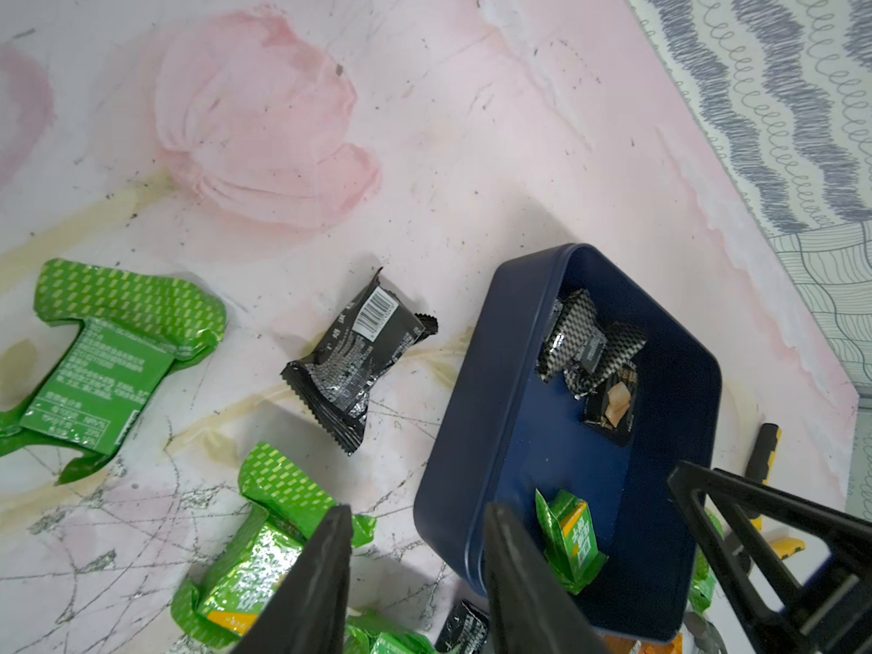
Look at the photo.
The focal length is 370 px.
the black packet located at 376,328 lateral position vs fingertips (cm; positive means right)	-2.1
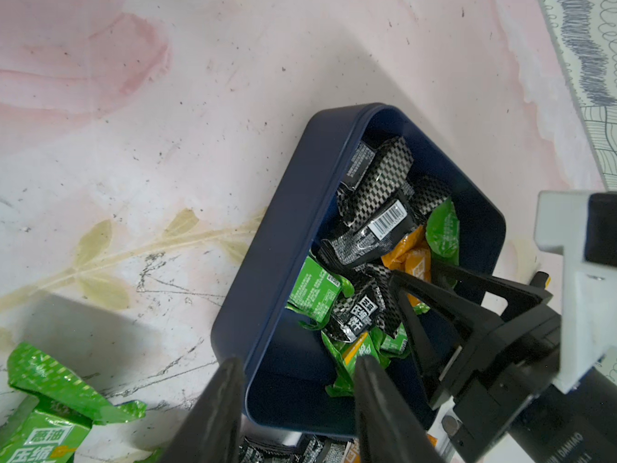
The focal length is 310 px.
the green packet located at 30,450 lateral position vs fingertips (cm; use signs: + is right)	-13.0
